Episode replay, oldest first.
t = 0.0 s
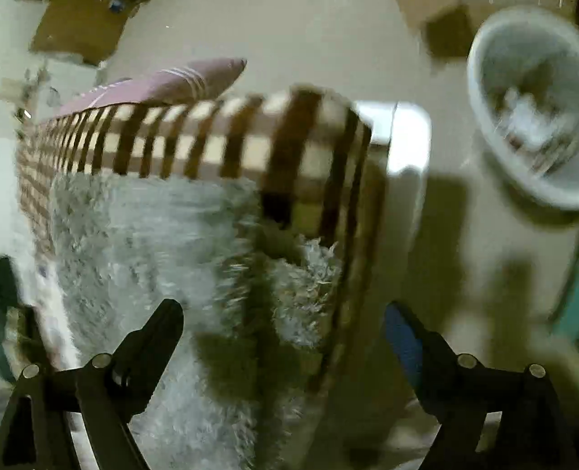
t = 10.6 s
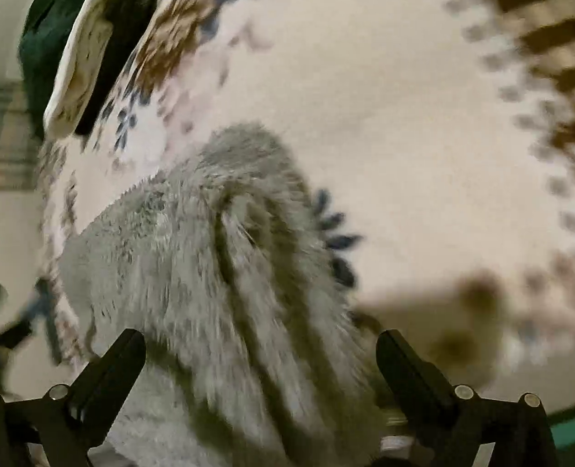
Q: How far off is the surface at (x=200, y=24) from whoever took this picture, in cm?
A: Around 22.1 cm
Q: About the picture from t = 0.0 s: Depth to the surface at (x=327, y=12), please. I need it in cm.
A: Around 42.9 cm
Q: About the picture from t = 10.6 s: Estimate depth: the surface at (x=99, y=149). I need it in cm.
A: Around 38.6 cm
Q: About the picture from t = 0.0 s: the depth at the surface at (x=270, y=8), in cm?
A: Around 49.7 cm
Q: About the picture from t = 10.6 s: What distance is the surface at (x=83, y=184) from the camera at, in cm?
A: Around 45.2 cm
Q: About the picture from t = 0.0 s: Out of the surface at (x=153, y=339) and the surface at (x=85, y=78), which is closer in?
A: The surface at (x=153, y=339)
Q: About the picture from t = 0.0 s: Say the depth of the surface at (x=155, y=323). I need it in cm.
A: Around 8.3 cm
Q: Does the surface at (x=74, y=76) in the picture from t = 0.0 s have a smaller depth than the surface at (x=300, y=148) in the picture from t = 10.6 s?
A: No
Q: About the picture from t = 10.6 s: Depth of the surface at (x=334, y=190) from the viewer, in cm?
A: Around 18.1 cm
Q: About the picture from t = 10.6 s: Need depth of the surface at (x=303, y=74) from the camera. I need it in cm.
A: Around 17.1 cm
